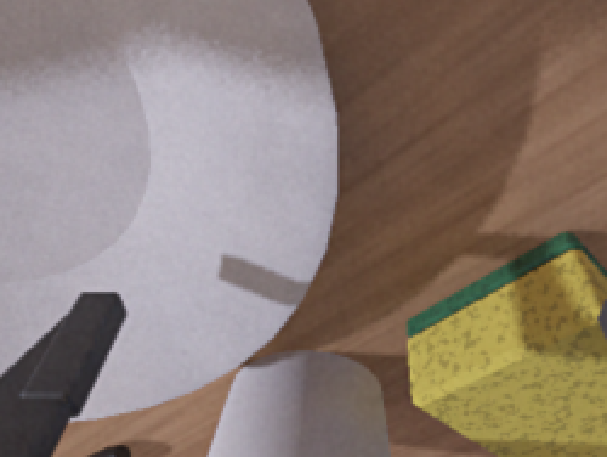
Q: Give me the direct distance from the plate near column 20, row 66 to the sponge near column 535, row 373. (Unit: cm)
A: Roughly 13.0 cm.
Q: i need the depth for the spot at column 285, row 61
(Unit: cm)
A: Roughly 8.5 cm.
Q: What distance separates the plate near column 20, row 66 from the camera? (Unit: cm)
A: Roughly 10.8 cm.
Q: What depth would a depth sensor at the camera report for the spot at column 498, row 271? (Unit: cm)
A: Roughly 13.6 cm.
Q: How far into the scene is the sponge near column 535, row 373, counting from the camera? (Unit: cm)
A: Roughly 12.2 cm.
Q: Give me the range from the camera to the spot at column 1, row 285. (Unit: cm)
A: Roughly 15.2 cm.
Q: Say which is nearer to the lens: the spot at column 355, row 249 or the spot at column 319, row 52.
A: The spot at column 319, row 52.
